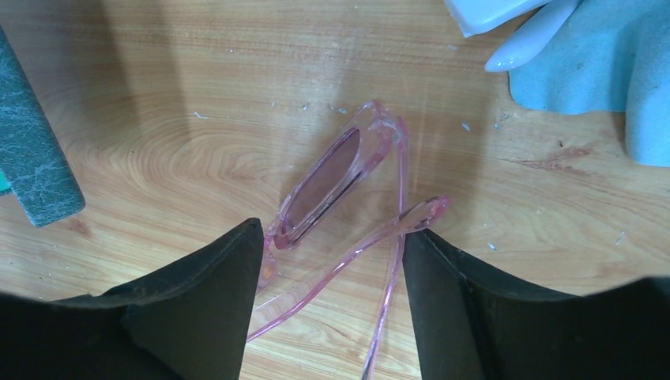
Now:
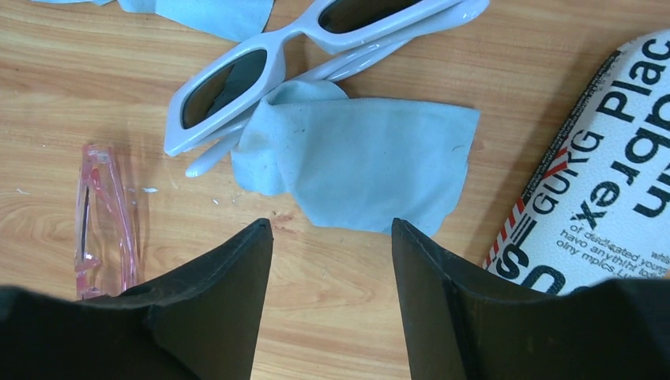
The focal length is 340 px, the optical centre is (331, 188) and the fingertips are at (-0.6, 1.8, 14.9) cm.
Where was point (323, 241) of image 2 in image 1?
[634, 190]
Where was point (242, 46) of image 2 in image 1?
out of view
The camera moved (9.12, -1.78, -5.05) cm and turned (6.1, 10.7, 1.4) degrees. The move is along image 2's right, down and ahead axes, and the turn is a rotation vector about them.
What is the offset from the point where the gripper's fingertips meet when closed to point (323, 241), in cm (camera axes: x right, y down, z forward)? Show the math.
Same point in image 1: (634, 190)
Lens distortion: small
Corrected for the turn = (634, 190) rotated by (-6.1, -10.7, -1.4) degrees = (537, 218)
Shift in x = 537 - 323 = 214 px
Pixels from centre = 537 - 331 = 206 px
Depth = (focal length * move right - pixels from centre * move ahead) / shift = (340 * 9.12 - 206 * (-5.05)) / 214 = (3100.8 - (-1040.3)) / 214 = 4141.1 / 214 = 19.4 cm
Right of the camera = (x - centre x) * depth / focal length = (323 - 331) * 19.4 / 340 = -0.5 cm
Down from the camera = (y - centre y) * depth / focal length = (241 - 188) * 19.4 / 340 = 3.0 cm
Offset = (right, down, depth) - fingertips = (-0.5, 3.0, 19.4) - (-0.6, 1.8, 14.9) = (0.1, 1.2, 4.5) cm
Between the fingers? no
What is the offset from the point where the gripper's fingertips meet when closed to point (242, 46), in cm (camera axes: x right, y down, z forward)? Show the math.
Same point in image 1: out of view, so can't triangulate
Depth: about 15.6 cm
Right of the camera = (x - centre x) * depth / focal length = (242 - 331) * 15.6 / 340 = -4.1 cm
Down from the camera = (y - centre y) * depth / focal length = (46 - 188) * 15.6 / 340 = -6.5 cm
Offset = (right, down, depth) - fingertips = (-4.1, -6.5, 15.6) - (-0.6, 1.8, 14.9) = (-3.5, -8.3, 0.7) cm
Between the fingers? no
